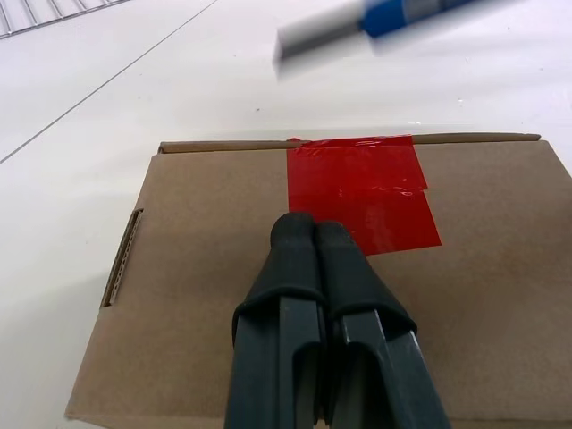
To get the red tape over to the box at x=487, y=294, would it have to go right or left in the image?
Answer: Right.
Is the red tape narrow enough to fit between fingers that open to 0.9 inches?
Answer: No.
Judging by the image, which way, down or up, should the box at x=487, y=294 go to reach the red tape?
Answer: Up.
